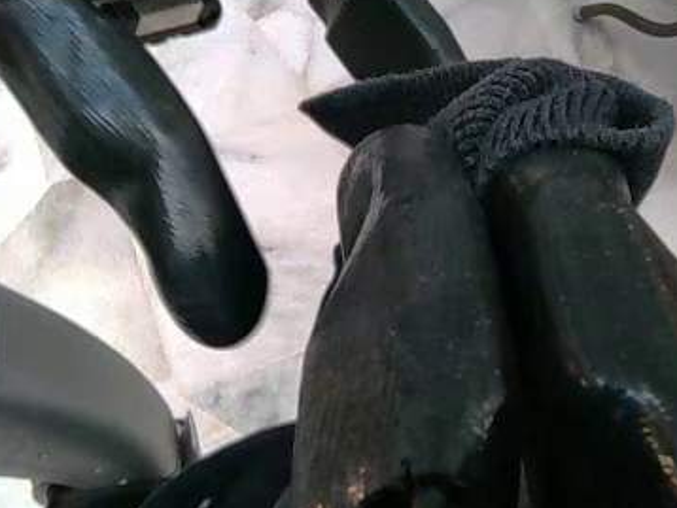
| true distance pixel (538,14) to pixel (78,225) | 78 cm |
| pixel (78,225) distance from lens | 113 cm |
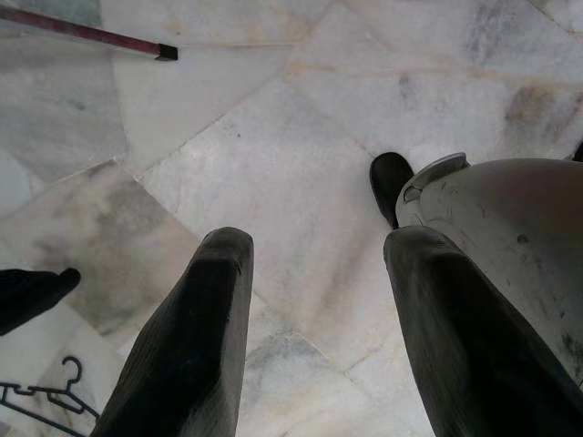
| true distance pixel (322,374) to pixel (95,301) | 46 cm |
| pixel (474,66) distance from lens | 57 cm |
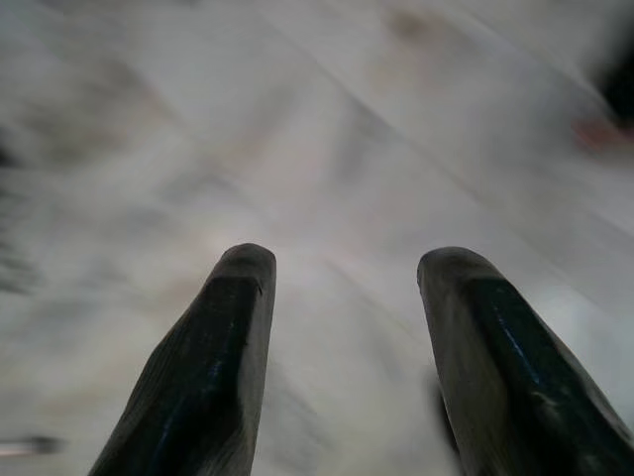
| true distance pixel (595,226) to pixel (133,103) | 105 cm |
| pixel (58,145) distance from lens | 94 cm |
